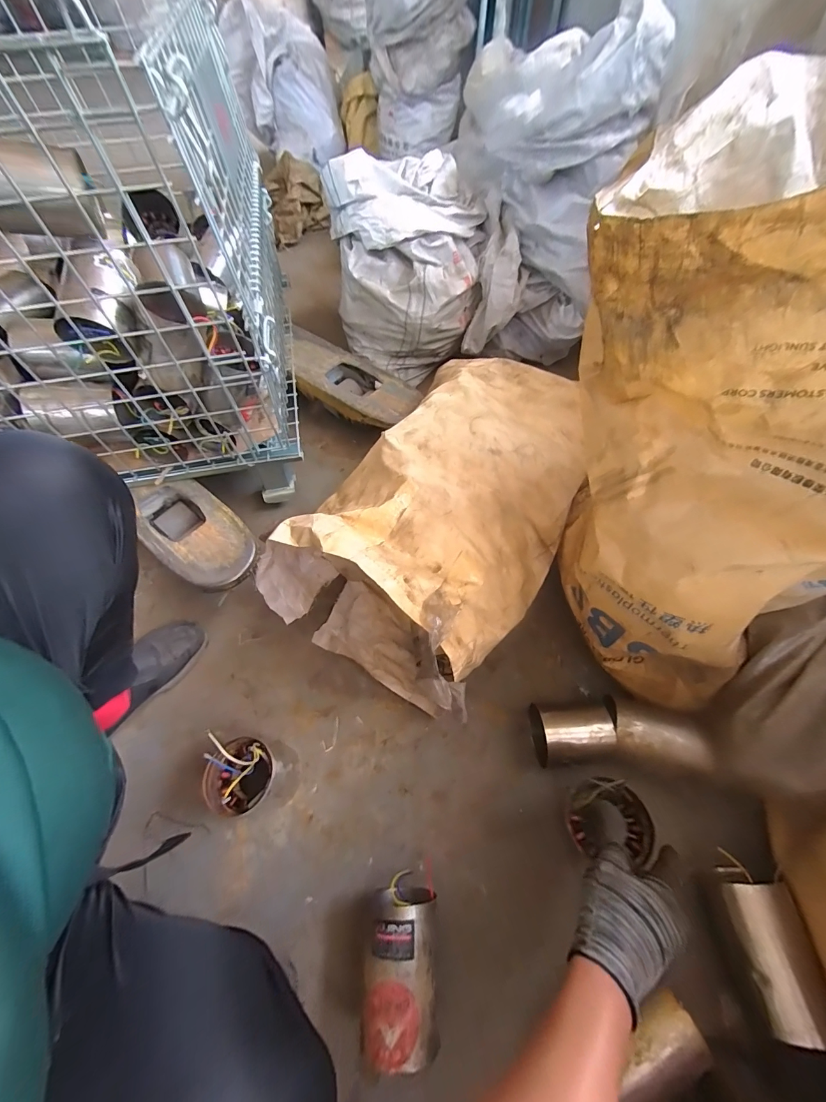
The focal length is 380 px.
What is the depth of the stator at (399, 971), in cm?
47.0
